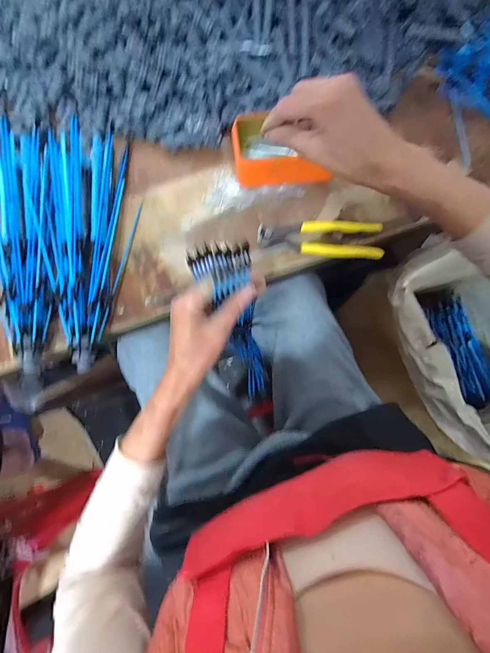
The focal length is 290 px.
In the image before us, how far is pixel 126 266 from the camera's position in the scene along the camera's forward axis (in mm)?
394

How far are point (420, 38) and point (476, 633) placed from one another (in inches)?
25.67

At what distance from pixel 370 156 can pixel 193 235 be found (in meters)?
0.23

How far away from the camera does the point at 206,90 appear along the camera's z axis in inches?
16.20

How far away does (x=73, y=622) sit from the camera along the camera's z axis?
0.25m

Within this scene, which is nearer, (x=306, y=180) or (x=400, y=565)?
(x=400, y=565)

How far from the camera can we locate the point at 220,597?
8.17 inches

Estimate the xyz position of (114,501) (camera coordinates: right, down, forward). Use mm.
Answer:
(-135, 180, 304)

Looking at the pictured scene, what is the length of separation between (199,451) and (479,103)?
653 mm

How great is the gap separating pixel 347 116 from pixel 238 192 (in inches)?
7.58

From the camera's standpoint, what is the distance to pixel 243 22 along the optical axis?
0.40m

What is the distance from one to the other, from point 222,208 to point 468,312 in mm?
691

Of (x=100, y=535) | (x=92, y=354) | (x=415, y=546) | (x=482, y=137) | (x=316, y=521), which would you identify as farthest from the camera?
(x=482, y=137)

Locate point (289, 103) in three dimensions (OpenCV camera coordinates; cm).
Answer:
(4.2, -21.0, 27.8)

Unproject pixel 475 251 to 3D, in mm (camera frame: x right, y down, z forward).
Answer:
(229, -74, 292)

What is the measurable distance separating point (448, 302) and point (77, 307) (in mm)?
796

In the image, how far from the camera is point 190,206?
415 mm

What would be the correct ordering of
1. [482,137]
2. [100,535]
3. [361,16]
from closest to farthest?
[100,535] → [361,16] → [482,137]

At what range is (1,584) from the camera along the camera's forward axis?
1.880ft

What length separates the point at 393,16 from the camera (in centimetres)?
41.3

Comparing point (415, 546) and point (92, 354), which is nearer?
point (415, 546)

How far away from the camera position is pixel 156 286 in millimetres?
393
